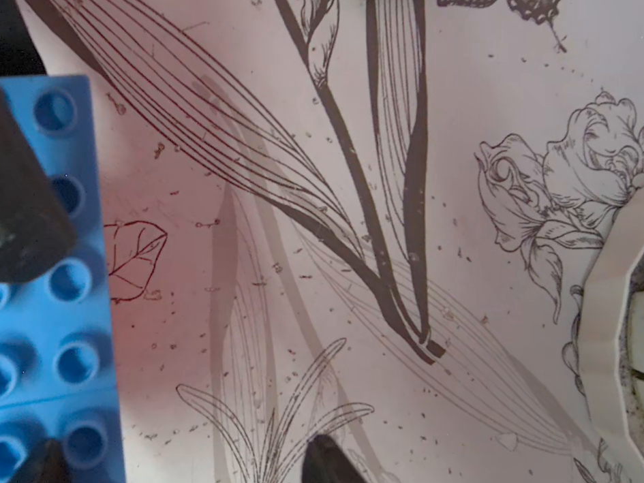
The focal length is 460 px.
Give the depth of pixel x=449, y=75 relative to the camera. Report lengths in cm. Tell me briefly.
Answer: Estimated at 22.0 centimeters.
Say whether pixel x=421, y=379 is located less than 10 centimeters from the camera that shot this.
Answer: No
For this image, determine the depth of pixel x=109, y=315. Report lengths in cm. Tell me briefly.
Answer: 8.9 centimeters or so.
